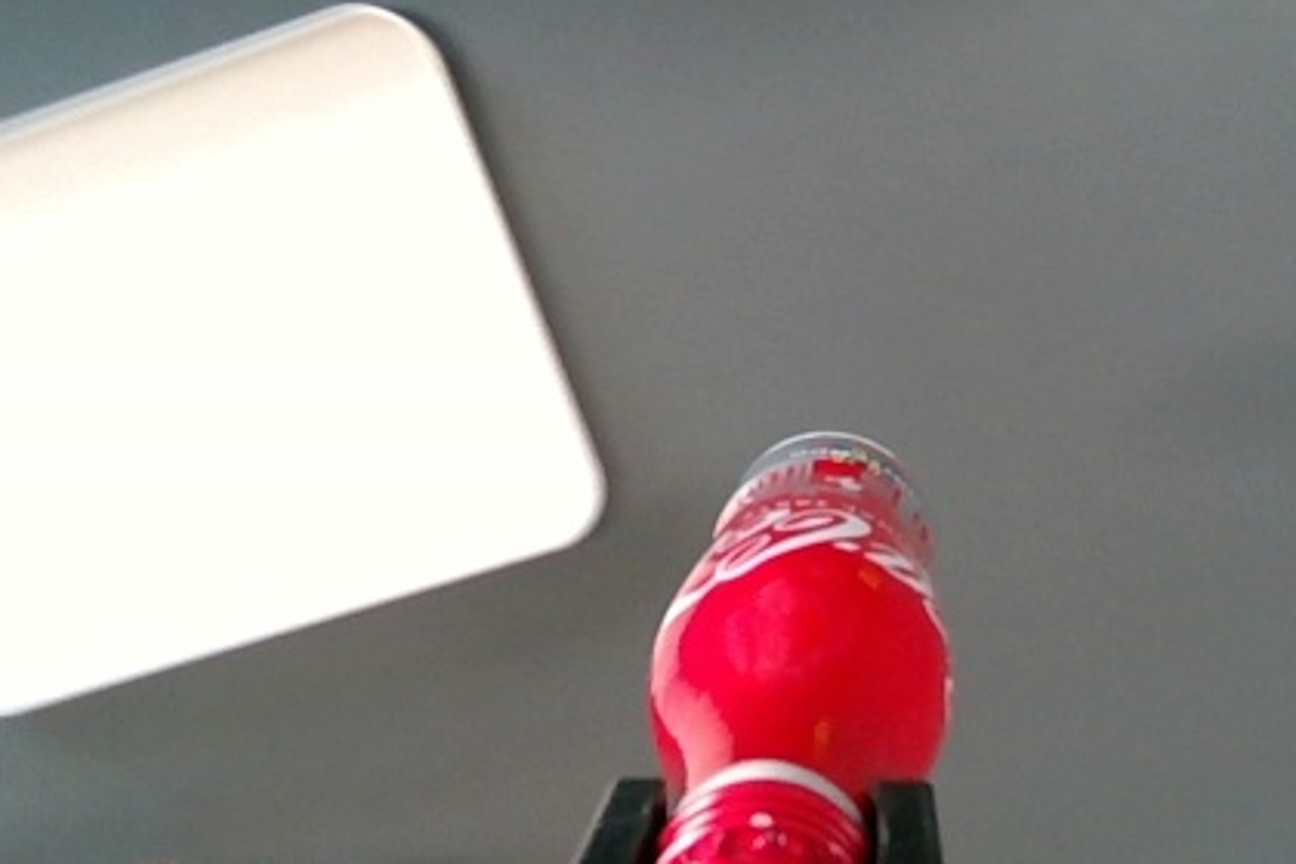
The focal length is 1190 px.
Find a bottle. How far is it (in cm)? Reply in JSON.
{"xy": [803, 655], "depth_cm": 16.6}
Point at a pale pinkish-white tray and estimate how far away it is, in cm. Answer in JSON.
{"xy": [168, 439], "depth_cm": 56.1}
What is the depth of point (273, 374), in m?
0.550
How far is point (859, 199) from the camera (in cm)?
53.2
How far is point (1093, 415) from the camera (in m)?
0.554
